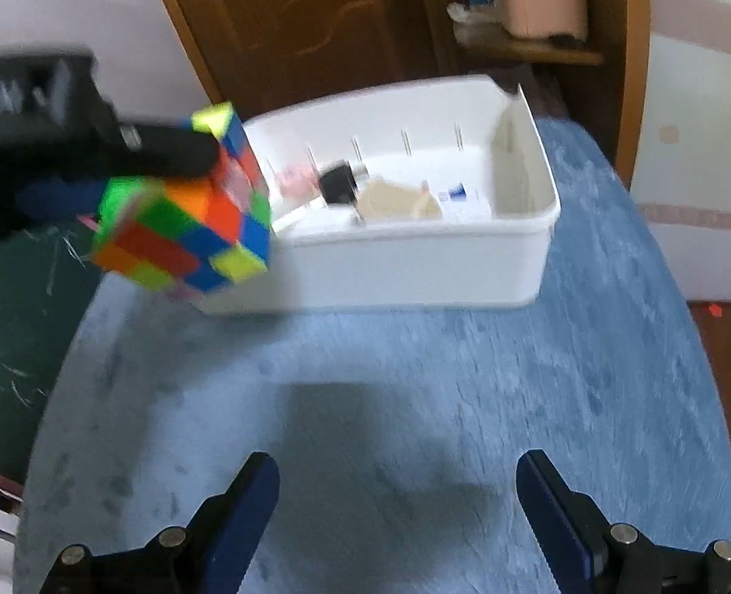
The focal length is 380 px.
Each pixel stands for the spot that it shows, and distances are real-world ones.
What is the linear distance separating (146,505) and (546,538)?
277 mm

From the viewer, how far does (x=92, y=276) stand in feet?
1.888

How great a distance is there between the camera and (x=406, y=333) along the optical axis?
260 mm

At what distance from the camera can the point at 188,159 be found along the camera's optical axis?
4.18 inches

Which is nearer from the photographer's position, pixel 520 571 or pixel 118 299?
pixel 520 571

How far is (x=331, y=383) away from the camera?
0.250 metres

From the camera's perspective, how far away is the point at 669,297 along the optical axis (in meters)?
0.216

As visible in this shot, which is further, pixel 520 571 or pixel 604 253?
pixel 604 253

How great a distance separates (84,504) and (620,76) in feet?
3.115

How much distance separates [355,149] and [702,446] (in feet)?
1.413

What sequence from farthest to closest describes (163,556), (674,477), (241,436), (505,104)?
(505,104) → (241,436) → (674,477) → (163,556)

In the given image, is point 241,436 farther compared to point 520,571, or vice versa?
point 241,436

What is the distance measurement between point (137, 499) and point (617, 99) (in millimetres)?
888

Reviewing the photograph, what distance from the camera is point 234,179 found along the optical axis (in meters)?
0.144

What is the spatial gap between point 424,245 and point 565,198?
7.24 inches

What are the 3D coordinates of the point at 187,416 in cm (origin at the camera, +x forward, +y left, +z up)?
(26.7, 14.1, -8.8)

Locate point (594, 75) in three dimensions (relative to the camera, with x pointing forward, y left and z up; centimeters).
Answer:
(60.5, -45.5, 49.2)

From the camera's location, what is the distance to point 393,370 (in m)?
0.244

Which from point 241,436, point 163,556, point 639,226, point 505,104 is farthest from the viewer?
point 505,104

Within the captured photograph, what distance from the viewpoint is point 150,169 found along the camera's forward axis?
96mm

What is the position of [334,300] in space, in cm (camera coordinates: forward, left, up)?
(28.0, 2.3, -0.2)

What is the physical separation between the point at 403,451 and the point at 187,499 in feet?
0.515

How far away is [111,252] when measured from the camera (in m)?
0.122
